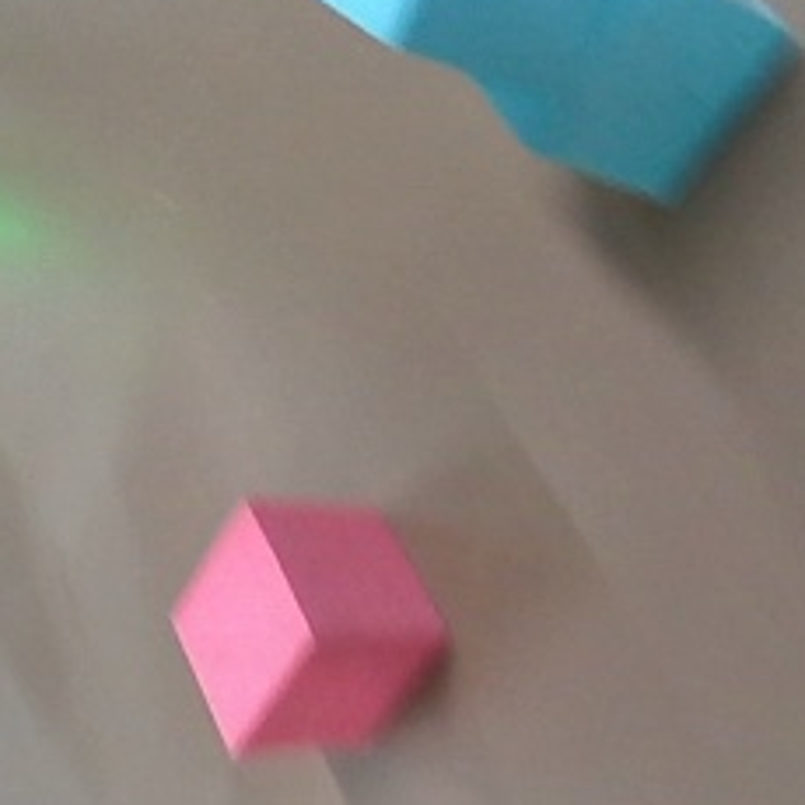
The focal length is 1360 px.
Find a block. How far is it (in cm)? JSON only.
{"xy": [309, 628], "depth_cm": 40.8}
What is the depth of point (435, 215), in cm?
47.3
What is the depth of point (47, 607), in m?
0.667
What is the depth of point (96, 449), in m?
0.639
